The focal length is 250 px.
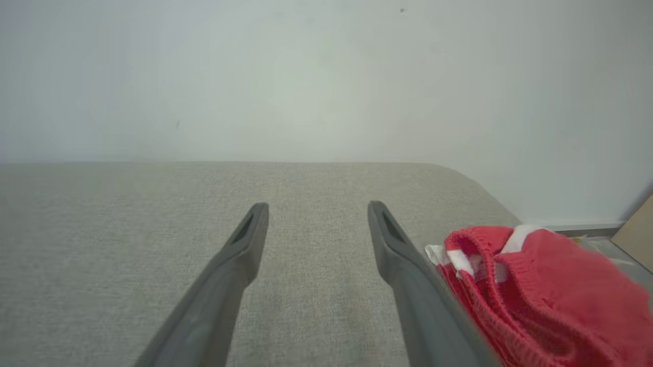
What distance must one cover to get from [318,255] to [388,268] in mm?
125

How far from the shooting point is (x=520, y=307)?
15.8 cm

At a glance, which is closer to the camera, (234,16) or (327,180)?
(327,180)

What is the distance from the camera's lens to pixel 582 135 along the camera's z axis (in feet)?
1.810

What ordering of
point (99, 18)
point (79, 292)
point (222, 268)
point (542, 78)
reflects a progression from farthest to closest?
point (542, 78), point (99, 18), point (79, 292), point (222, 268)

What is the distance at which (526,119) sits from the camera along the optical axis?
0.520 meters

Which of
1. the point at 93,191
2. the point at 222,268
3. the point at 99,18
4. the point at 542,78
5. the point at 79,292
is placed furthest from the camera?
the point at 542,78

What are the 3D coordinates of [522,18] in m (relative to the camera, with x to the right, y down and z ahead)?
(0.342, -0.325, 0.416)

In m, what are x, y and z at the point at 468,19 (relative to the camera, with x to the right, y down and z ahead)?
(0.240, -0.314, 0.412)

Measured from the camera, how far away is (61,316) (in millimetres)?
141

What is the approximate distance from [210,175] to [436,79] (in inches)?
16.93

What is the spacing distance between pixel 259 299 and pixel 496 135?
23.31 inches

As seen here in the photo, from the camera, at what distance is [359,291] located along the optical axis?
0.181 m

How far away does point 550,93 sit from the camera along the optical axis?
1.614ft

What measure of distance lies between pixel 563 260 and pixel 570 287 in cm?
2.5

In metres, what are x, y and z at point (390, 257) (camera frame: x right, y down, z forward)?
(0.021, 0.018, 0.084)

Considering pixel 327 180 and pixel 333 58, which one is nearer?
pixel 327 180

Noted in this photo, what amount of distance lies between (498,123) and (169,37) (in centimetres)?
63.4

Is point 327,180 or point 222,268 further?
point 327,180

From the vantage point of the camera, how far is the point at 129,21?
0.364 m

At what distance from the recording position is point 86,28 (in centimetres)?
36.0

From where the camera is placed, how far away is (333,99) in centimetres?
46.3

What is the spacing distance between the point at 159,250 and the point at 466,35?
21.71 inches
